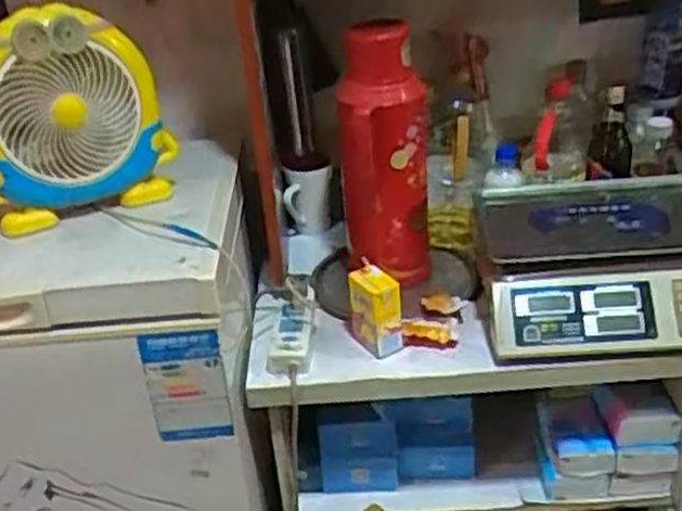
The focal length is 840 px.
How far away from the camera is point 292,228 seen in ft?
4.57

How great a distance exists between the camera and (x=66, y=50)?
102.0cm

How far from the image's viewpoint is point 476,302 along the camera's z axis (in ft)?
3.90

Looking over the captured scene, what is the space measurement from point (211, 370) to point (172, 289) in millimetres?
116

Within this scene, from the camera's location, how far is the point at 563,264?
1072 mm

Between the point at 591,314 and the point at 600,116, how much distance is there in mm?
406

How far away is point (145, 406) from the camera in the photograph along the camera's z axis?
102.2 cm

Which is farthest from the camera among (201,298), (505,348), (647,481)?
(647,481)

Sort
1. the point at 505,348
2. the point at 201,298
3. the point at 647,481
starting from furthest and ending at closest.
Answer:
the point at 647,481
the point at 505,348
the point at 201,298

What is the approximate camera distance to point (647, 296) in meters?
1.07

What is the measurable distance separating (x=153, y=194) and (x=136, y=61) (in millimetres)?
176

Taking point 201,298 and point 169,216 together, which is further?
point 169,216

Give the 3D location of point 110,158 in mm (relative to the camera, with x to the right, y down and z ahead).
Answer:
(-305, -127, 1101)

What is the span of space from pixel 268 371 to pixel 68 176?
14.37 inches

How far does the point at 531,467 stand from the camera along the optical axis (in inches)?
49.19

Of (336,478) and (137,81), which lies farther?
(336,478)

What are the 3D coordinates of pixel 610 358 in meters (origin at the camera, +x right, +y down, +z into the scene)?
(0.339, 0.129, 1.061)

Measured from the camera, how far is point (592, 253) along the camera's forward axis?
42.85 inches

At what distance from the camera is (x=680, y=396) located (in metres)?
1.11

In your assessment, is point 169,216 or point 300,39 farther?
point 300,39

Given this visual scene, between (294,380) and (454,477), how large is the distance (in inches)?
14.24

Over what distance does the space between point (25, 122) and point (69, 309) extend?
25.9 centimetres

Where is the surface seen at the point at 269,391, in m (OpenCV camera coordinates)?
(-0.093, 0.176, 1.082)
